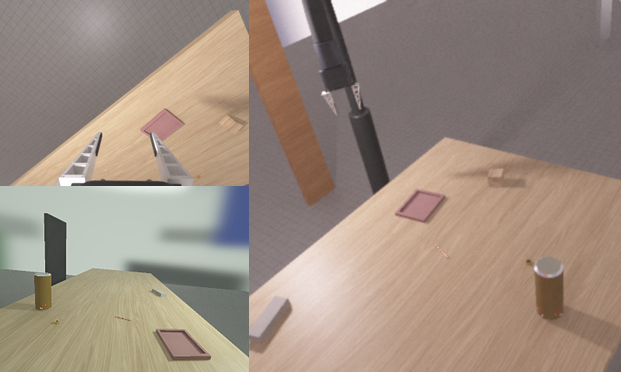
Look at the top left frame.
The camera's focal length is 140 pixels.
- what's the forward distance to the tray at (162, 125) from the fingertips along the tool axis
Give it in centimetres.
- 26.7 centimetres
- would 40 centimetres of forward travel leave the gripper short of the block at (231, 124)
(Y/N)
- N
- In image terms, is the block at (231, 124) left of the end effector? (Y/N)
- N
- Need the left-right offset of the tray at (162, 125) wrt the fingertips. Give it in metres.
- Right by 0.127 metres
